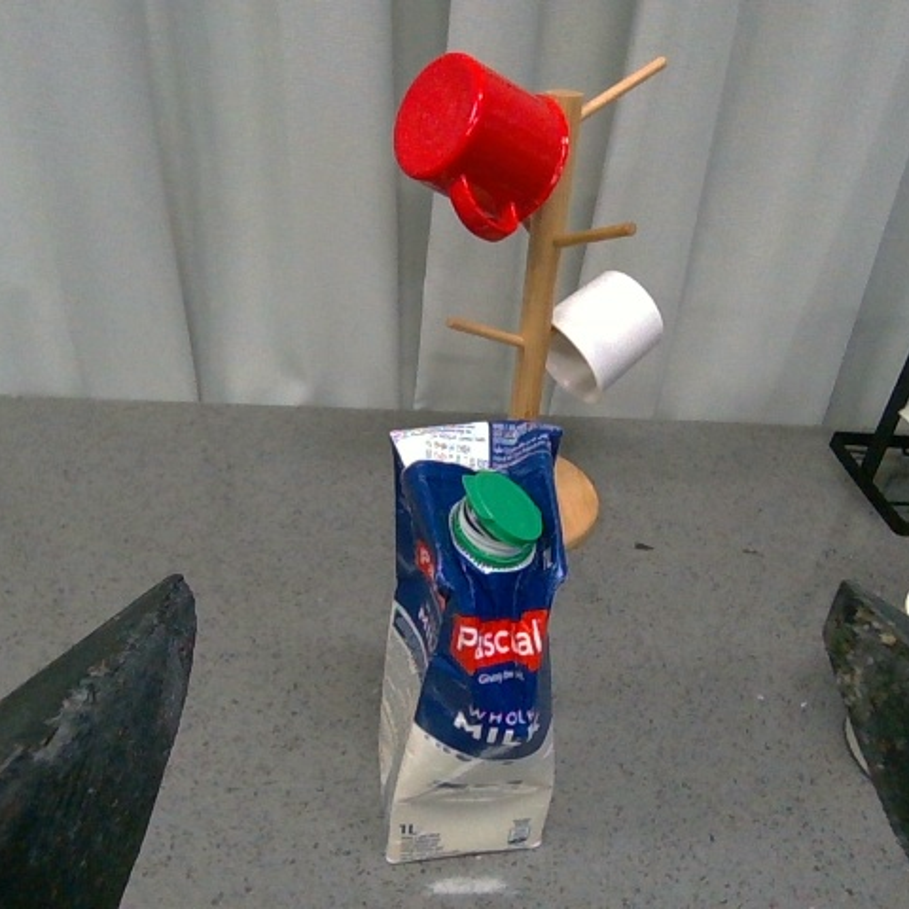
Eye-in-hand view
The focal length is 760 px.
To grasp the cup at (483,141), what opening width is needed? 9.4 cm.
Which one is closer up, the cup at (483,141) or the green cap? The green cap.
